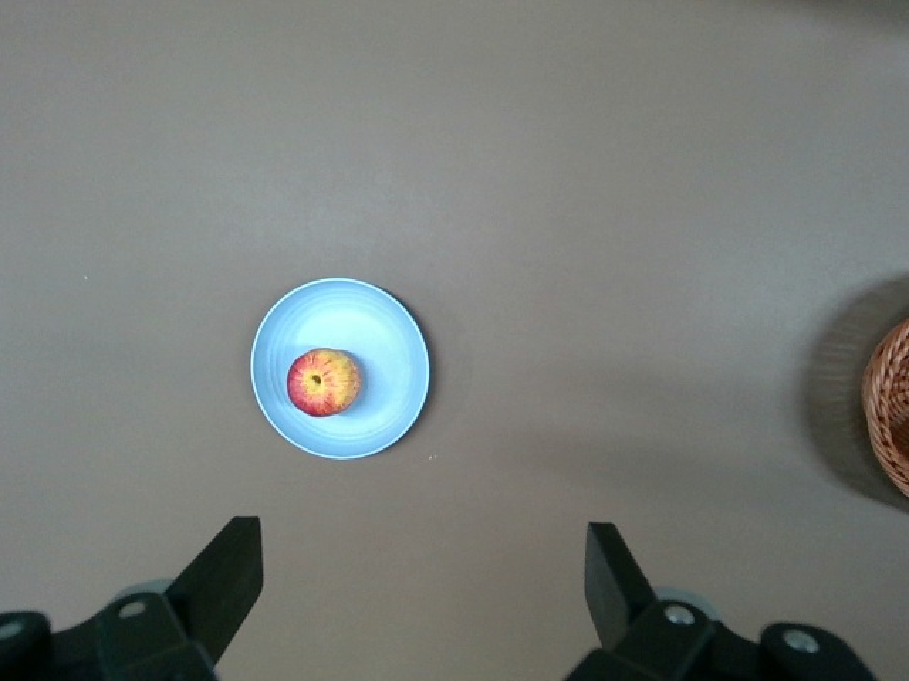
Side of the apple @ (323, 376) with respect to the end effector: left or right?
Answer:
Left for the apple @ (323, 376).
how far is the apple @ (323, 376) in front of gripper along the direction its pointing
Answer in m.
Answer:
0.396 m or so.
